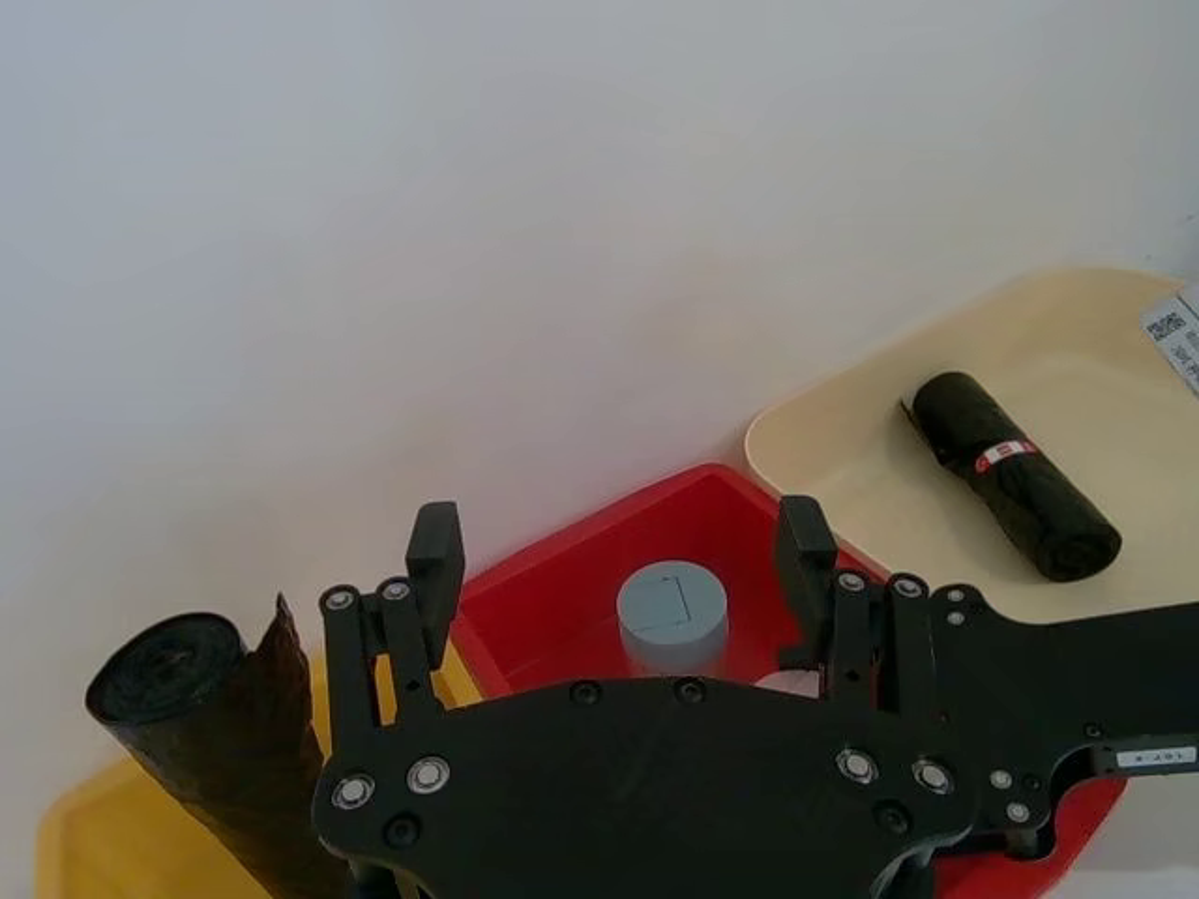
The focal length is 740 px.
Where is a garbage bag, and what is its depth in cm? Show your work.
Pixel: (1010, 476)
Edges: (921, 385), (1098, 571)
Apparent span = sqrt((1098 - 921)^2 + (571 - 385)^2) = 257 px
True span: about 16.3 cm
Distance from the camera = focal length * true span / apparent span = 740 * 16.3 / 257 = 46.9 cm
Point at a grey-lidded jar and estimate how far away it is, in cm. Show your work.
Pixel: (673, 620)
Edges: (617, 617), (725, 617)
Apparent span = 725 - 617 = 108 px
True span: about 4.8 cm
Distance from the camera = focal length * true span / apparent span = 740 * 4.8 / 108 = 32.9 cm
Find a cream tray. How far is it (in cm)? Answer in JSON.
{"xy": [843, 422], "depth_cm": 48.7}
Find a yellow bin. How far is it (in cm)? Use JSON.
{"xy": [85, 851], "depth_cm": 30.9}
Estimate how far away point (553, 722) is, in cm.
10.5
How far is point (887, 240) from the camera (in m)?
0.448
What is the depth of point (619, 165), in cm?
34.0
